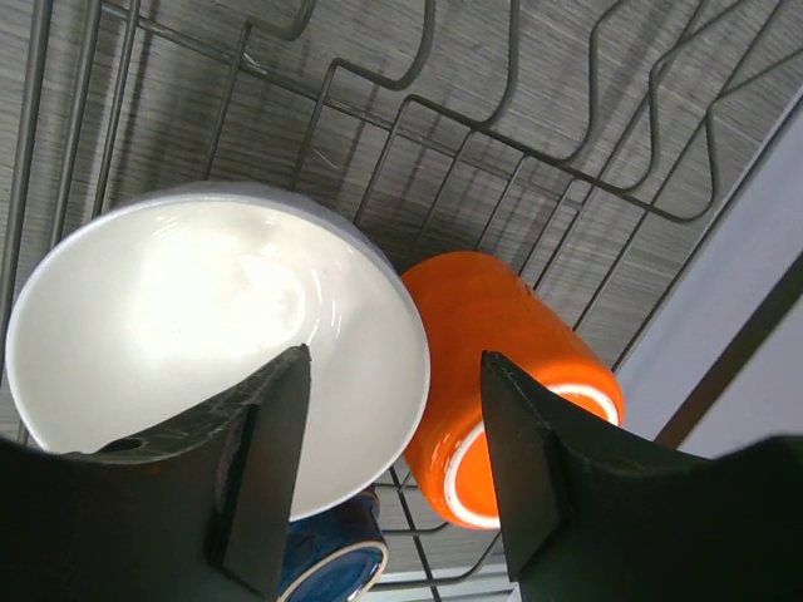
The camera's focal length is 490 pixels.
What translation vector, in metres, points from the camera to the orange mug? Axes: x right, y down, z forward.
(0.027, 0.002, 0.187)
What is the position of the cup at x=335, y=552 in metres, measured from the camera along the axes x right, y down, z forward?
(-0.024, 0.090, 0.175)
